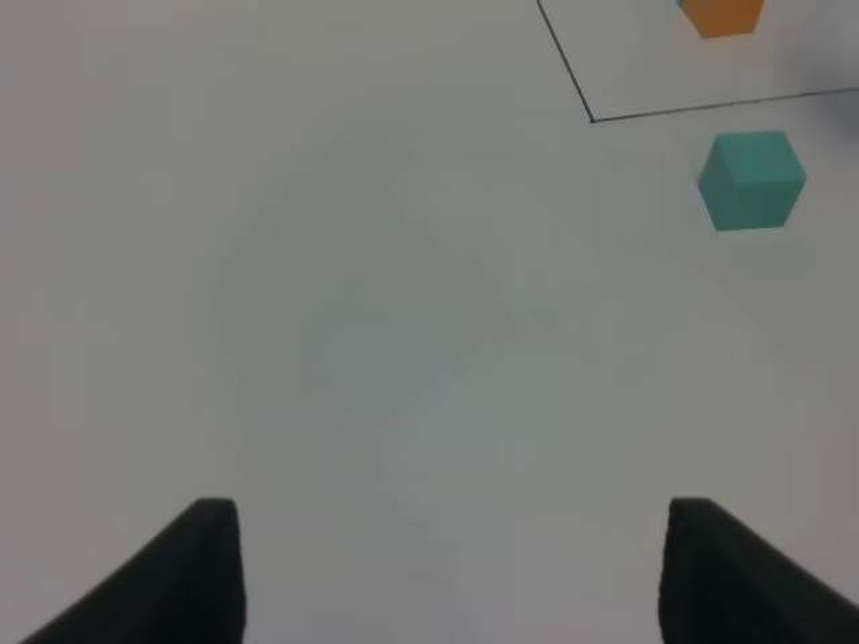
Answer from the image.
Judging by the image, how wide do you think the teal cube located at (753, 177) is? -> Width-wise, the teal cube located at (753, 177) comes in at 2.4 inches.
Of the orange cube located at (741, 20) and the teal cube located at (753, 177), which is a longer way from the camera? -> Between the orange cube located at (741, 20) and the teal cube located at (753, 177), the object deeper in the scene is the orange cube.
